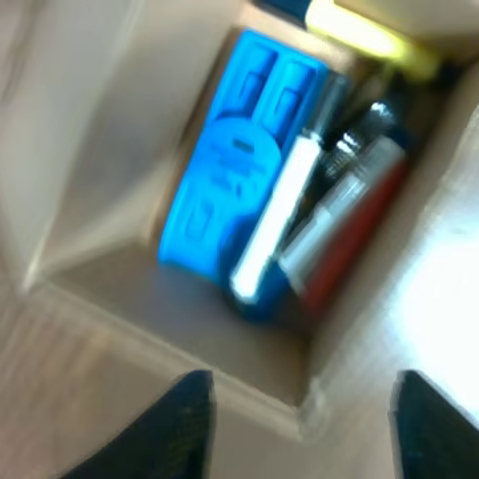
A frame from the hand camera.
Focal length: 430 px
Does the direction the gripper faces take it within 5.1 cm of the yellow marker located at (370, 39)? True or false? -> False
From the fingertips, how far forward (along the gripper axis) is the box located at (72, 232), in cm? -> 12.1
how far to the white pen located at (277, 214) from the fingertips
Use cm. -> 15.6
How far is it, along the gripper's heading, from the fingertips to the blue block located at (220, 174), in cm? -> 16.6
does the gripper's pointing line pass within 2 cm of the red-and-silver marker located at (343, 232)
True or false? -> False
How far must I translate sideways so my jaws align with the box located at (72, 232), in cm? Use signs: + is right. -> -11.1
What distance separates the yellow marker located at (370, 39) from the camera, in cm? -> 23.1
how much further forward from the jaw tips to the red-and-silver marker located at (343, 232)
Use cm. -> 15.3
